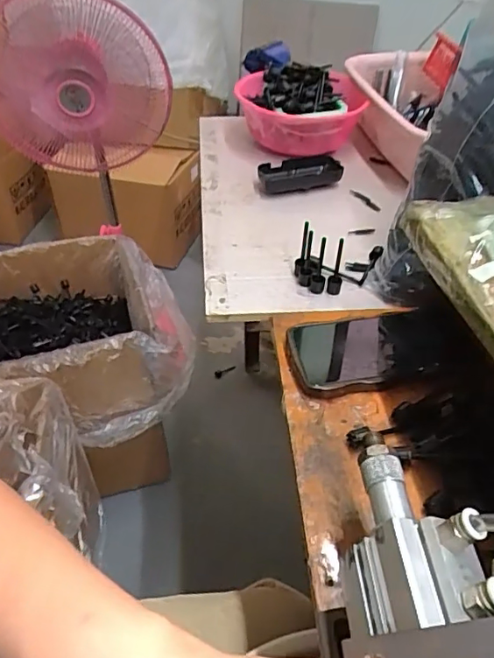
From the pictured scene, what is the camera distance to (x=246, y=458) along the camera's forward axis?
47.13 inches

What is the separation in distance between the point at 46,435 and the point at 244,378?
0.723m

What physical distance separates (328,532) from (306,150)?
529 mm

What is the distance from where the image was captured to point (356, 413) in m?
0.424

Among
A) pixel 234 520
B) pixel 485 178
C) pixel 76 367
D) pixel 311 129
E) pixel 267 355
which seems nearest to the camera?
pixel 485 178

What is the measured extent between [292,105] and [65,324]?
0.578 meters

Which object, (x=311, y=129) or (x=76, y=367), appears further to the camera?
(x=76, y=367)

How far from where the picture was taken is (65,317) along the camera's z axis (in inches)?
39.63

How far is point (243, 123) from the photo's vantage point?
0.793 m

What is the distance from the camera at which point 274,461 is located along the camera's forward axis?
1.160m

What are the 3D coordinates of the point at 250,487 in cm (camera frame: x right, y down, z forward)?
(0.7, 34.5, 113.2)

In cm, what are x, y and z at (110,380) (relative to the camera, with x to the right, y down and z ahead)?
(-22.7, 8.5, 87.1)

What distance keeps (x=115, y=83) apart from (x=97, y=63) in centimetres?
8.0

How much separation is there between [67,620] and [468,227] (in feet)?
1.083

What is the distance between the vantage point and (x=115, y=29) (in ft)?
2.635

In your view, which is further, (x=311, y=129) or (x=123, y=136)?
(x=123, y=136)

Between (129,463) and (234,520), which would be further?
(129,463)

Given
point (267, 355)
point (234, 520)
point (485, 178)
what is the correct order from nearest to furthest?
point (485, 178), point (234, 520), point (267, 355)

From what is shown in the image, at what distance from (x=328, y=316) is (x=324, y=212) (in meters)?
0.207

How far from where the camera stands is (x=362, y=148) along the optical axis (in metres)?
0.804

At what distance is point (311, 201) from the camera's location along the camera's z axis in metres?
0.674

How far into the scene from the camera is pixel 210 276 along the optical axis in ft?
1.808

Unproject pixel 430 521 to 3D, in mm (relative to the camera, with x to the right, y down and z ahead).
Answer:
(92, 96, 262)
